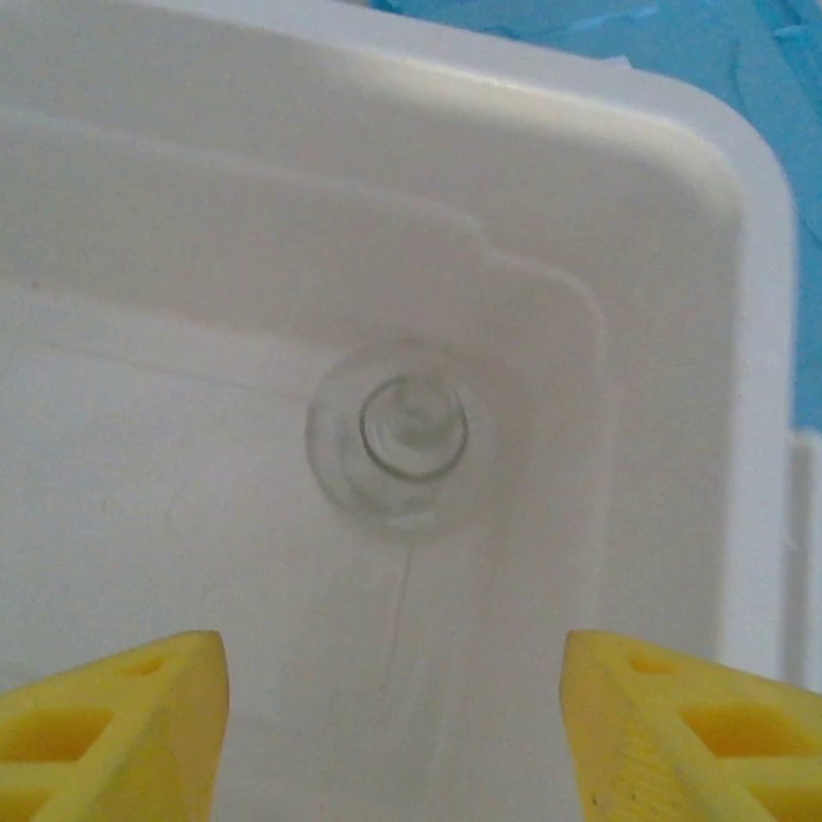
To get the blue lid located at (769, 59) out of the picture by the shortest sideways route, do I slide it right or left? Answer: right
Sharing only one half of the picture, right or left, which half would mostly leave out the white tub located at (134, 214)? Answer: right
